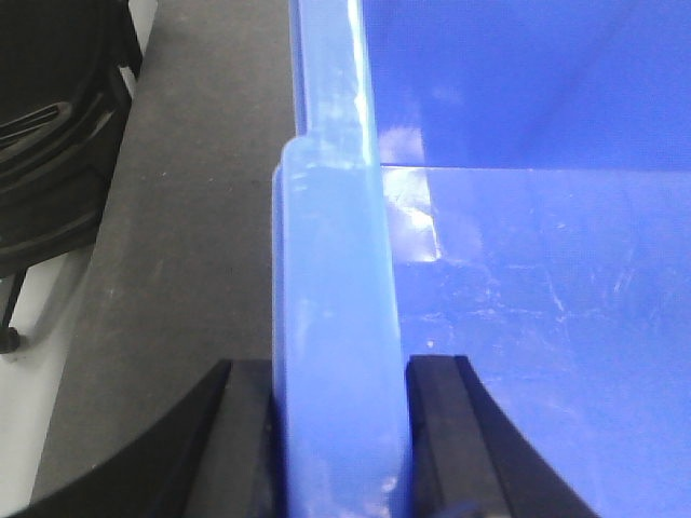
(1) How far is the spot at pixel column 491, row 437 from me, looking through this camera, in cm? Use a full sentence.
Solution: The distance from the camera to the spot at pixel column 491, row 437 is 7.9 centimeters.
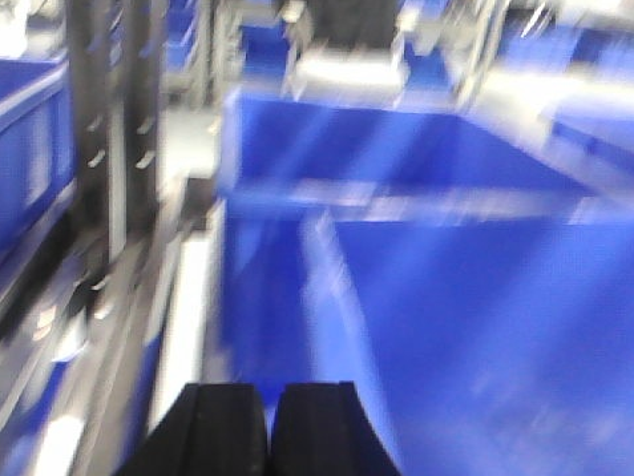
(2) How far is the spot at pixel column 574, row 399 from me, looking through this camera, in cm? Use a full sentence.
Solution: The distance from the camera to the spot at pixel column 574, row 399 is 53.7 centimeters.
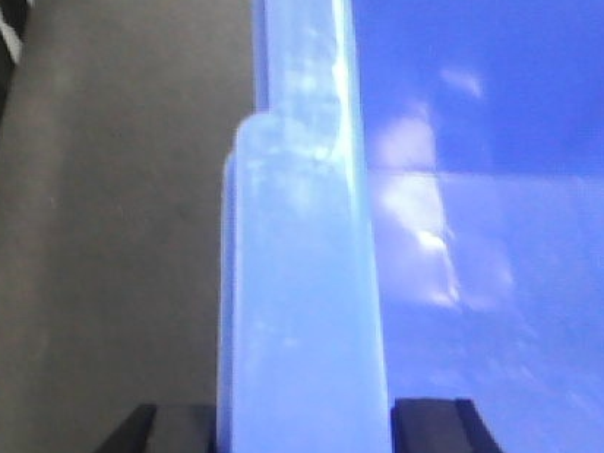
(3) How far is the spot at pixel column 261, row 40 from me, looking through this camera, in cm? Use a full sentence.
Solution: The distance from the camera to the spot at pixel column 261, row 40 is 12.6 centimeters.
